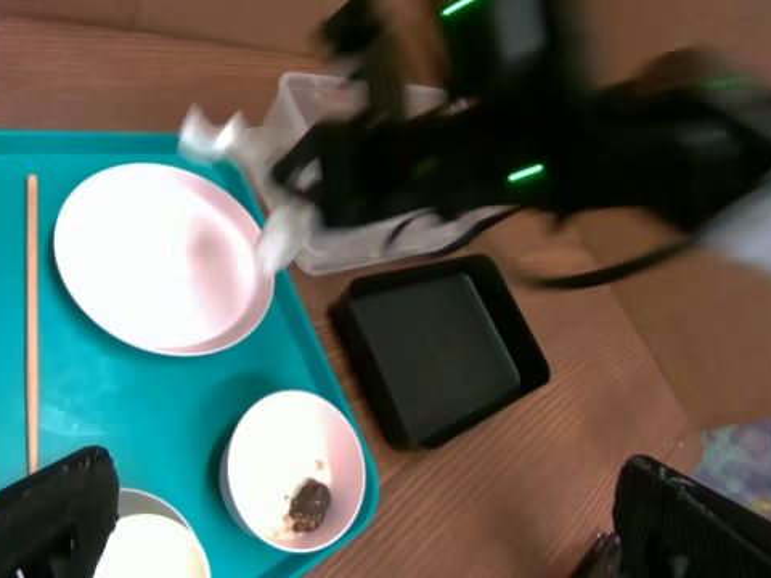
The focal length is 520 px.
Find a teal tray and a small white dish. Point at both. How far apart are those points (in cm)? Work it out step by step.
Teal tray: pixel (146, 403), depth: about 40.1 cm
Small white dish: pixel (158, 235), depth: about 46.5 cm
Difference across the image: about 13.8 cm
Depth difference = 46.5 - 40.1 = 6.4 cm
Distance = sqrt(difference across the image^2 + depth difference^2) = sqrt(13.8^2 + 6.4^2) = 15.2 cm
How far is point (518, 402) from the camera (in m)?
0.67
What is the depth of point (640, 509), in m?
0.09
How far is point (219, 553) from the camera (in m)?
0.38
